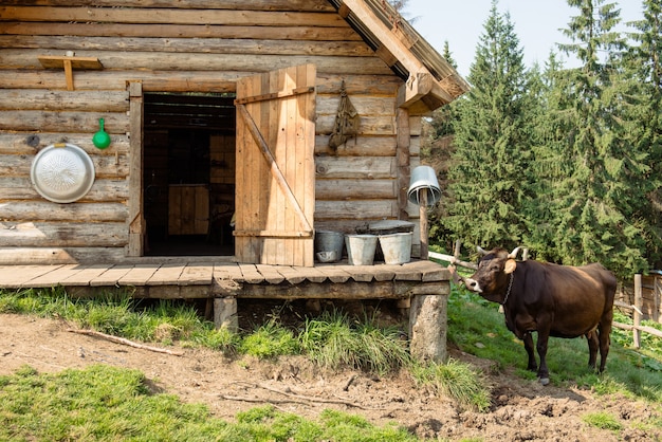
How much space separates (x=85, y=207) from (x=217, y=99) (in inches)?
212

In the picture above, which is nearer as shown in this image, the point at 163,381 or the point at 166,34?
the point at 163,381

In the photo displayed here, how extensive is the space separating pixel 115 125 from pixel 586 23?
24.2 metres

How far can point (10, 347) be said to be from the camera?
5.00 metres

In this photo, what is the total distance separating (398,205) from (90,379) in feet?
14.7

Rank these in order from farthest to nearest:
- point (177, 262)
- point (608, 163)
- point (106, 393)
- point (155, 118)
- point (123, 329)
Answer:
point (608, 163), point (155, 118), point (177, 262), point (123, 329), point (106, 393)

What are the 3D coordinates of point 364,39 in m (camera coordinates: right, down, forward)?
(0.45, -2.45, 7.55)

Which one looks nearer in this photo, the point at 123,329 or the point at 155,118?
the point at 123,329

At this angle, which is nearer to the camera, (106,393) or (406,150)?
(106,393)

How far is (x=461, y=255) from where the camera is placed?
31047 mm

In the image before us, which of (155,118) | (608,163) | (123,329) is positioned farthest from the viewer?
(608,163)

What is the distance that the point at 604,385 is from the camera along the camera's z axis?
693cm

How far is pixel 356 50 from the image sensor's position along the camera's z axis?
754 centimetres

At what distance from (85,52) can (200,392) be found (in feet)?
15.7

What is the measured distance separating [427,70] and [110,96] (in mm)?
4033

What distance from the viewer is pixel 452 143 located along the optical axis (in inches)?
1191

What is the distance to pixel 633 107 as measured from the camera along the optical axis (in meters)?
24.2

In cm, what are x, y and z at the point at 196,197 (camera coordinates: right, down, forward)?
(-303, -54, 1259)

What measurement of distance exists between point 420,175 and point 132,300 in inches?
148

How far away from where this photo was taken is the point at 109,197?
7.21m

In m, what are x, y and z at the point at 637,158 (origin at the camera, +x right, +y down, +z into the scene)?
(13.09, -2.69, 23.94)

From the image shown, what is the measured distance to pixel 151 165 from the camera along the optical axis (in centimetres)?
1358

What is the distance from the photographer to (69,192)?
23.1 ft
